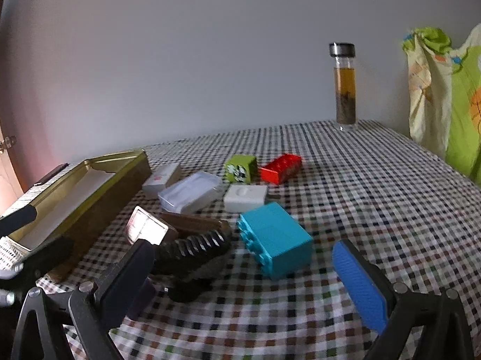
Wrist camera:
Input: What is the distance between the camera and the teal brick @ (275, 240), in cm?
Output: 16.4
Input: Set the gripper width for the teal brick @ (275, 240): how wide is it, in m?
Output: 0.048
